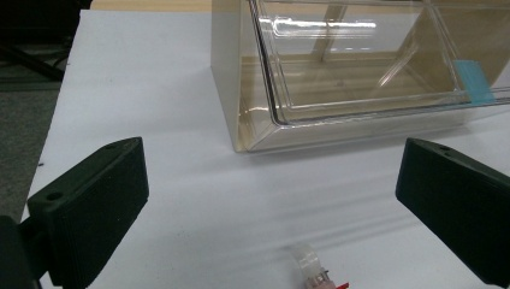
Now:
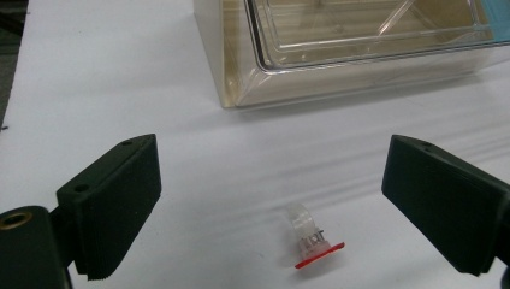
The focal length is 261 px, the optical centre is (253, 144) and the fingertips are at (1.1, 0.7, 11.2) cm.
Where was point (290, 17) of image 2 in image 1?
[296, 71]
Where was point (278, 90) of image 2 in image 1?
[287, 138]
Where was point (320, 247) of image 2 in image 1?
[326, 286]
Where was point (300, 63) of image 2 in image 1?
[308, 119]
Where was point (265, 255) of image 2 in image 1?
out of view
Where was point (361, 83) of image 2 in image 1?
[361, 132]
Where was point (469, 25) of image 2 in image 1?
[450, 91]
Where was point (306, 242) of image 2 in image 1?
[312, 282]
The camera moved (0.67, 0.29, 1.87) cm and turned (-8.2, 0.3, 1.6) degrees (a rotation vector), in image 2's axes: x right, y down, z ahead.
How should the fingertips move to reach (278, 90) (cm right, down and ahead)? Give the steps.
In image 1: (287, 138)
Lens distortion: small
With the camera's turn undone = (287, 138) rotated by (8.2, -0.3, -1.6) degrees = (285, 99)
Disparity in y = 99 - 90 = 9 px, too small to triangulate
Estimated depth ≈ 19.0 cm
Right of the camera = (x - centre x) · depth / focal length = (278 - 253) · 19.0 / 261 = 1.8 cm
Down from the camera = (y - centre y) · depth / focal length = (90 - 144) · 19.0 / 261 = -3.9 cm
From the fingertips = (right, down, depth) - fingertips = (1.8, -3.9, 19.0) - (1.1, 0.7, 11.2) = (0.7, -4.6, 7.8) cm
Between the fingers? no
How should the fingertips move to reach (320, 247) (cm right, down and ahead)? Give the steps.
In image 1: (326, 286)
Lens distortion: small
With the camera's turn undone = (326, 286) rotated by (8.2, -0.3, -1.6) degrees = (323, 239)
Disparity in y = 239 - 247 = -8 px, too small to triangulate
Estimated depth ≈ 14.2 cm
Right of the camera = (x - centre x) · depth / focal length = (320 - 253) · 14.2 / 261 = 3.6 cm
Down from the camera = (y - centre y) · depth / focal length = (247 - 144) · 14.2 / 261 = 5.6 cm
From the fingertips = (right, down, depth) - fingertips = (3.6, 5.6, 14.2) - (1.1, 0.7, 11.2) = (2.5, 4.9, 3.0) cm
Between the fingers? no
